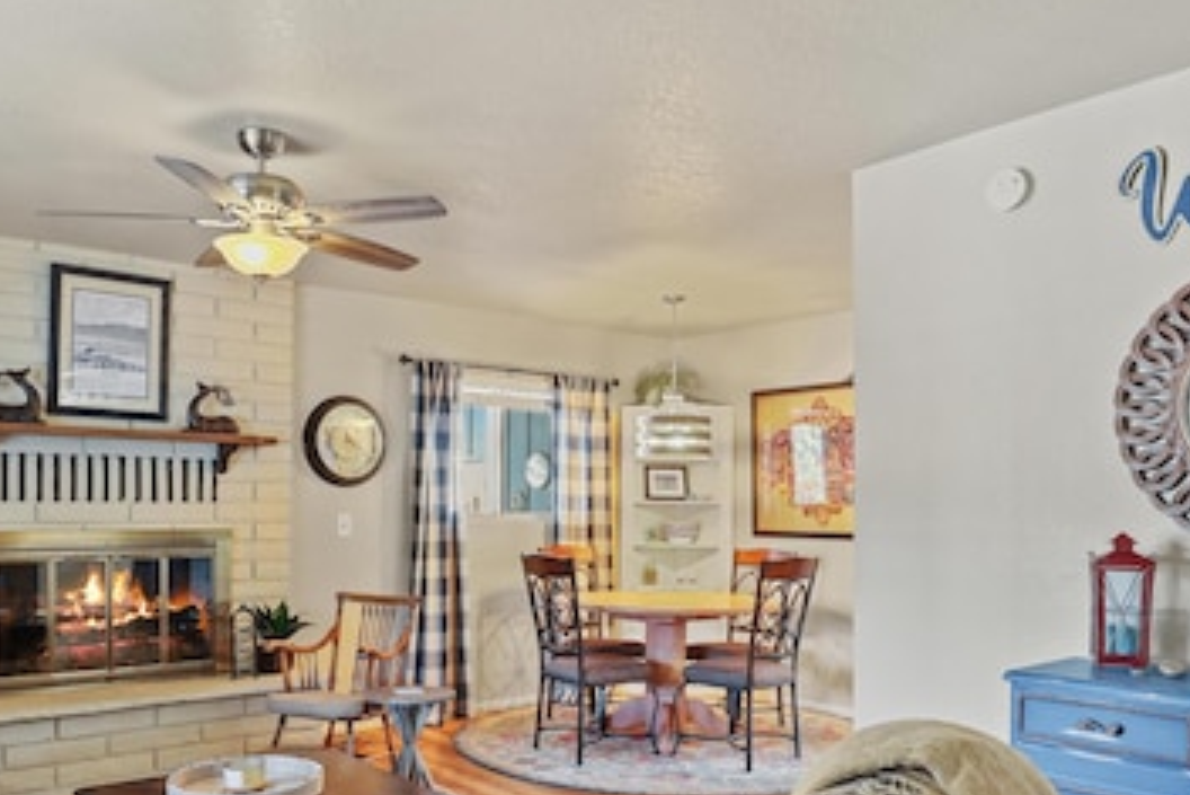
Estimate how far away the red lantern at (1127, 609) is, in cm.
285.5
